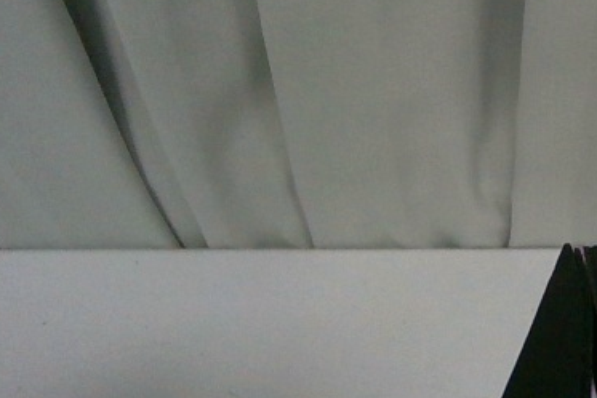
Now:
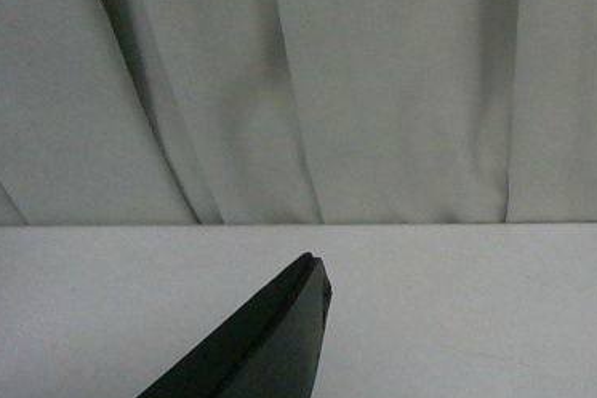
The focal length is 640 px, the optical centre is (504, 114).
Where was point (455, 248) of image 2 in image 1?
[454, 276]
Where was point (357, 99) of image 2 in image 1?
[348, 121]
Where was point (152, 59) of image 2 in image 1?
[126, 76]
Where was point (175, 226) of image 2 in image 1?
[155, 251]
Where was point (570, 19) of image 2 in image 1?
[580, 37]
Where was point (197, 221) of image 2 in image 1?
[180, 245]
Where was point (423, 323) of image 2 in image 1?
[419, 361]
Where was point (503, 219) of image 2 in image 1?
[505, 244]
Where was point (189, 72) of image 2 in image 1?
[165, 91]
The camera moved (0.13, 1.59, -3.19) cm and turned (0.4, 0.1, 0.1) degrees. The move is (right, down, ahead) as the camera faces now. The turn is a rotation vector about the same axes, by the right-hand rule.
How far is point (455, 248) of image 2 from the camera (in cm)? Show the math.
Match in image 1: (454, 276)
Lens distortion: small
Without the rotation = (454, 276) rotated by (-0.4, -0.1, -0.1) degrees = (453, 281)
Shift in y = 281 - 248 = 33 px
Pixels from centre = 281 - 114 = 167 px
Depth = (focal length * move down - pixels from centre * move ahead) / shift = (640 * 1.59 - 167 * (-3.19)) / 33 = (1017.6 - (-532.73)) / 33 = 1550.33 / 33 = 47.0 cm
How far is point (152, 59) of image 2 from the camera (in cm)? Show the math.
Match in image 1: (126, 76)
Lens distortion: small
Without the rotation = (126, 76) rotated by (-0.4, -0.1, -0.1) degrees = (125, 81)
Shift in x = 125 - 152 = -27 px
Pixels from centre = 125 - 504 = -379 px
Depth = (focal length * move right - pixels from centre * move ahead) / shift = (640 * 0.13 - (-379) * (-3.19)) / (-27) = (83.2 - 1209.01) / (-27) = -1125.81 / (-27) = 41.7 cm
